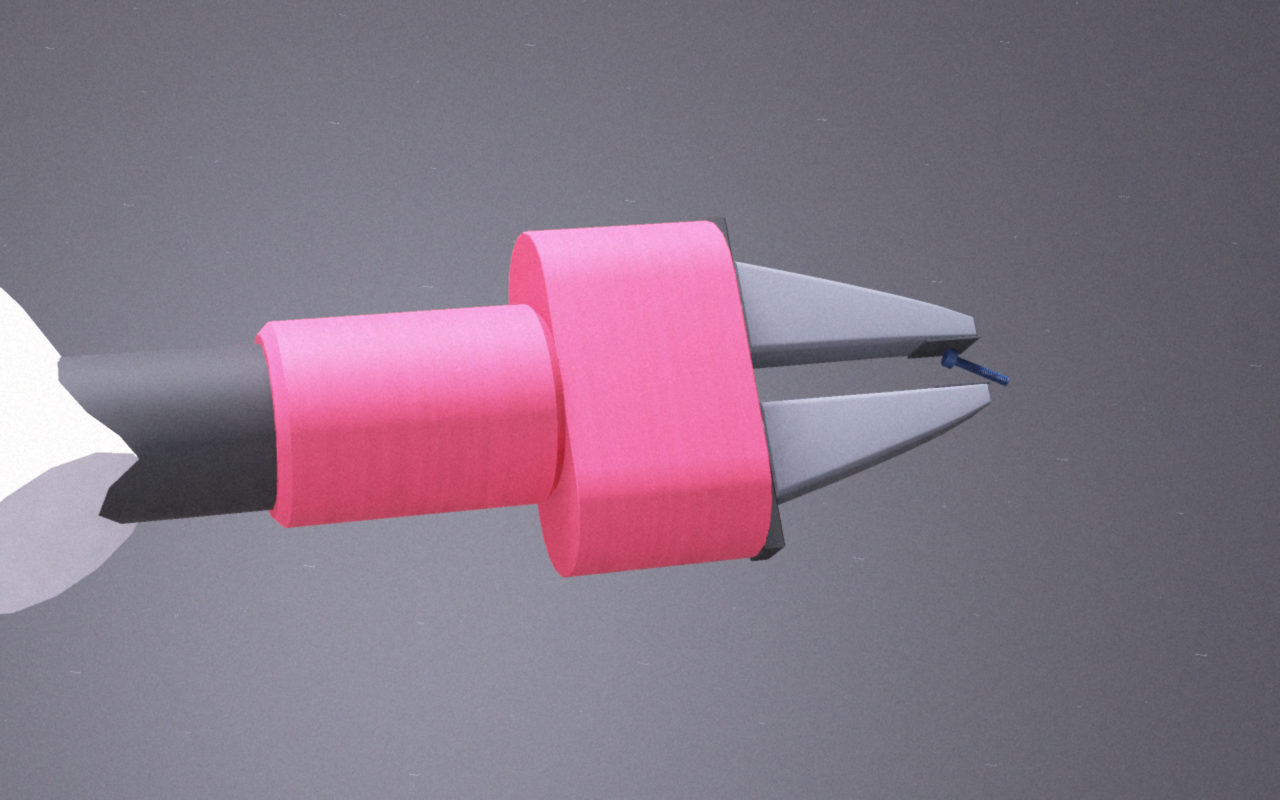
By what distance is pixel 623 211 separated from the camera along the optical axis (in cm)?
169.0

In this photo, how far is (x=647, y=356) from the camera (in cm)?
57.4

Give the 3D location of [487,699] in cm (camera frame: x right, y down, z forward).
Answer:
(-10.5, 20.7, 148.4)

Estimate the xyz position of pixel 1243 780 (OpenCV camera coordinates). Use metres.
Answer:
(0.411, 0.259, 1.467)

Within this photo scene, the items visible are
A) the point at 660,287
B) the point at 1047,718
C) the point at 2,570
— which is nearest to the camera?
the point at 2,570

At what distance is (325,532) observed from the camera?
1545 millimetres

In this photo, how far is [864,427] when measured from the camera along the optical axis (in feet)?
1.969

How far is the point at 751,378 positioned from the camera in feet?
1.903

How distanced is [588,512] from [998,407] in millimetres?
1086

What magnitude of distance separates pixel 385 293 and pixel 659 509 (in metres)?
1.106

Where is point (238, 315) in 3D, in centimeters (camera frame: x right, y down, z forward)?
(-30.5, -6.4, 163.5)

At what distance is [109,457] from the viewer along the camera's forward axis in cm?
52.7

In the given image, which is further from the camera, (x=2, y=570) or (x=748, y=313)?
(x=748, y=313)

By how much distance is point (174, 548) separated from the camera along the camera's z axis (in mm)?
1536

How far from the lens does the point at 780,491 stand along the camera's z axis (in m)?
0.588

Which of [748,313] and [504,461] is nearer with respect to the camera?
[504,461]

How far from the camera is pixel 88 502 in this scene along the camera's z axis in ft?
1.756

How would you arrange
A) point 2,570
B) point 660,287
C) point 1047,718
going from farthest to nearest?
1. point 1047,718
2. point 660,287
3. point 2,570

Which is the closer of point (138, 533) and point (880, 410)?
point (880, 410)

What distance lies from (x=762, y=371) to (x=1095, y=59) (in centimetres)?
41.5

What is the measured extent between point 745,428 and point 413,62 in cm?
123.6

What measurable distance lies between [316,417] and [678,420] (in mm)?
96

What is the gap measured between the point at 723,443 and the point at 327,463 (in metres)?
0.105
